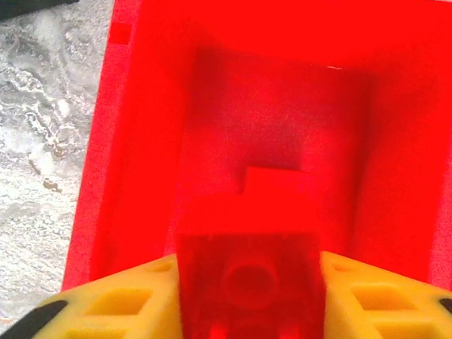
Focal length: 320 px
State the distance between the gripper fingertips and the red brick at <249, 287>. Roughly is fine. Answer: Around 3 centimeters to the red brick at <249, 287>.
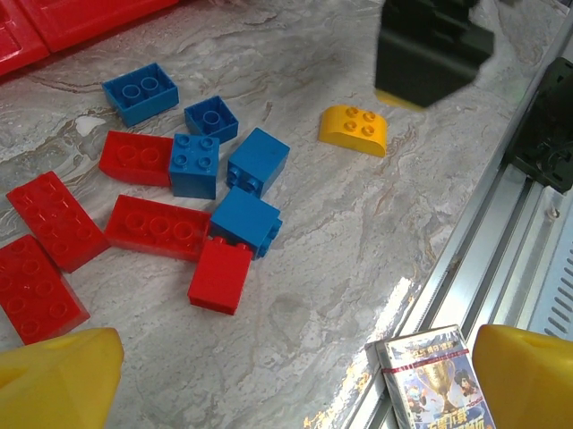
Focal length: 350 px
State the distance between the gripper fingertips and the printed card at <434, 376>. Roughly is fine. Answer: Around 18 centimeters to the printed card at <434, 376>.
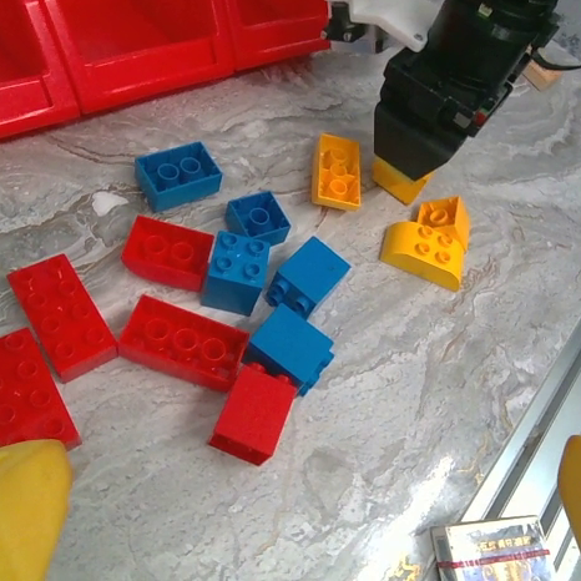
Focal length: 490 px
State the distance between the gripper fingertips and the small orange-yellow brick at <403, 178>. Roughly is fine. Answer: Around 31 centimeters to the small orange-yellow brick at <403, 178>.
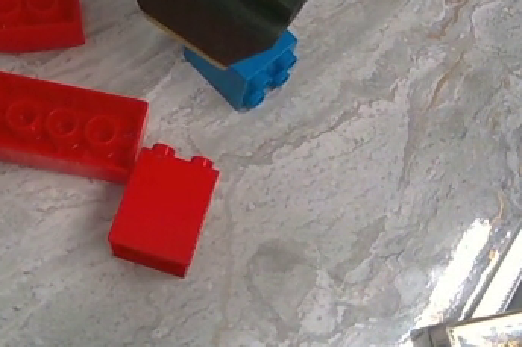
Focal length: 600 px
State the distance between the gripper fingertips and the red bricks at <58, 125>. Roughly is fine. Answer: Around 17 centimeters to the red bricks at <58, 125>.
